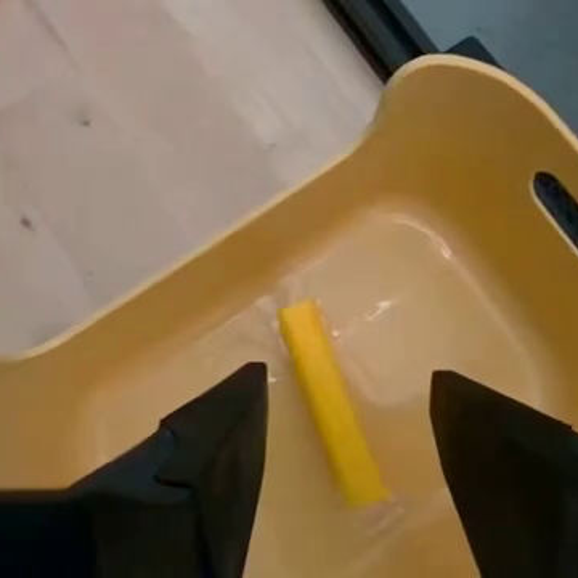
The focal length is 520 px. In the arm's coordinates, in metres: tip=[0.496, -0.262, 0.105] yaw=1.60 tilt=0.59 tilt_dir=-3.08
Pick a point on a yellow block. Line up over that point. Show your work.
Yellow block: at (304, 331)
Where the gripper would land: (338, 396)
Error right in the image: about -0.012 m
Error up in the image: about 0.023 m
Image right, in the arm's axes = (cos(yaw), sin(yaw)) = (cos(1.60), sin(1.60)) = (-0.029, 1.000)
Image up, in the arm's axes = (-sin(yaw), cos(yaw)) = (-1.000, -0.029)
Move = error right * image right + error up * image up = -0.012 * (-0.029, 1.000) + 0.023 * (-1.000, -0.029) = (-0.023, -0.013) m
Target = tip + move = (0.496, -0.262) + (-0.023, -0.013) = (0.473, -0.275) m
Distance to move = sqrt((-0.023)^2 + (-0.013)^2) = 0.026 m
Already lined up (within 0.02 m)? 0.026 >= 0.02, so no
